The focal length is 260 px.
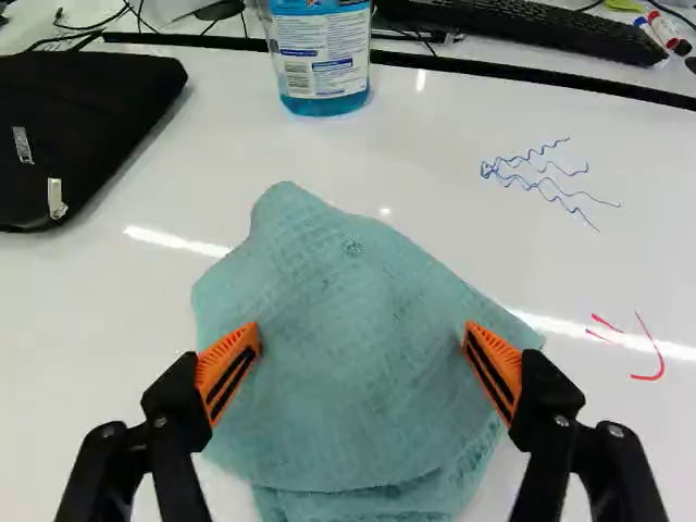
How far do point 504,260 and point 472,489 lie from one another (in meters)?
0.171

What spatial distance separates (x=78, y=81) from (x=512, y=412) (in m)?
0.519

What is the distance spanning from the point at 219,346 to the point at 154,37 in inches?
22.51

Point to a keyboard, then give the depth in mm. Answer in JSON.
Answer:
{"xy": [522, 26], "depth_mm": 374}

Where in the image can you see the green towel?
(338, 338)

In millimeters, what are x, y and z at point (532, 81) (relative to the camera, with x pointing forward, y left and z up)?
(366, -249, 273)

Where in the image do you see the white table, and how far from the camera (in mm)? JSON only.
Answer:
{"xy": [435, 143], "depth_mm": 300}

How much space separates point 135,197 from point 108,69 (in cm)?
19.1

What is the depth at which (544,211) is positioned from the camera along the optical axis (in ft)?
0.835

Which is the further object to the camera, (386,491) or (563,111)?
(563,111)

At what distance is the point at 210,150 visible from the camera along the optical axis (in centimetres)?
29.5

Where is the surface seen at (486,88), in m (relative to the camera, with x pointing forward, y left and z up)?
(0.349, -0.174, 0.248)

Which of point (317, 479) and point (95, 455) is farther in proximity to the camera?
point (317, 479)

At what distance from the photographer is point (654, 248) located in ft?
0.772

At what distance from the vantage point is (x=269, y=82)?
355 mm

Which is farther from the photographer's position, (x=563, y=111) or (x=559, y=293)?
(x=563, y=111)

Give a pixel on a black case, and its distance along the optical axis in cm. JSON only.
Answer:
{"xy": [82, 135], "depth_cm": 25.1}

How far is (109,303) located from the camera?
0.692ft

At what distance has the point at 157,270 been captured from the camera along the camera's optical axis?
0.741 ft

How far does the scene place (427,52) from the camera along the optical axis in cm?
38.0

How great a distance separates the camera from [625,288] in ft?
0.712
